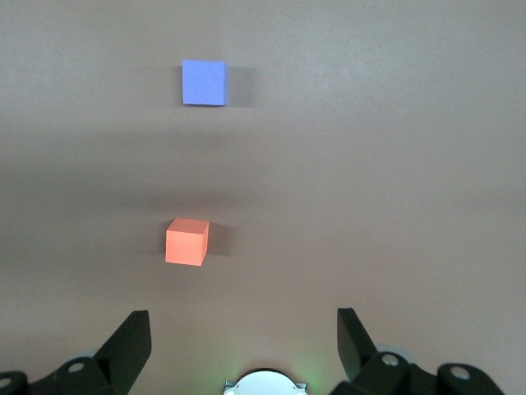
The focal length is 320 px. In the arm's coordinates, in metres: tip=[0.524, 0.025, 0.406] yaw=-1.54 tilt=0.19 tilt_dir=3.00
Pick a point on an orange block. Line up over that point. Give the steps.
Orange block: at (186, 234)
Where the gripper would land: (263, 164)
Offset right in the picture ≈ -0.127 m
Offset up in the picture ≈ -0.106 m
Picture right, in the arm's axes = (cos(yaw), sin(yaw)) = (cos(-1.54), sin(-1.54)) = (0.031, -1.000)
Picture up, in the arm's axes = (-sin(yaw), cos(yaw)) = (1.000, 0.031)
Move = offset right · picture right + offset up · picture up = -0.127 · (0.031, -1.000) + (-0.106) · (1.000, 0.031) = (-0.110, 0.124) m
Goal = tip + move = (0.524, 0.025) + (-0.110, 0.124) = (0.414, 0.149) m
Length of the move = √((-0.110)² + 0.124²) = 0.166 m
Lined up before moving (within 0.02 m)? 0.166 ≥ 0.02, so no
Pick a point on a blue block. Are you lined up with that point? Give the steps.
Blue block: at (205, 77)
Where the gripper would land: (263, 164)
Offset right in the picture ≈ -0.079 m
Offset up in the picture ≈ 0.138 m
Picture right, in the arm's axes = (cos(yaw), sin(yaw)) = (cos(-1.54), sin(-1.54)) = (0.031, -1.000)
Picture up, in the arm's axes = (-sin(yaw), cos(yaw)) = (1.000, 0.031)
Move = offset right · picture right + offset up · picture up = -0.079 · (0.031, -1.000) + 0.138 · (1.000, 0.031) = (0.136, 0.083) m
Goal = tip + move = (0.524, 0.025) + (0.136, 0.083) = (0.660, 0.108) m
Length of the move = √(0.136² + 0.083²) = 0.159 m
Lined up (within 0.02 m)? 0.159 ≥ 0.02, so no
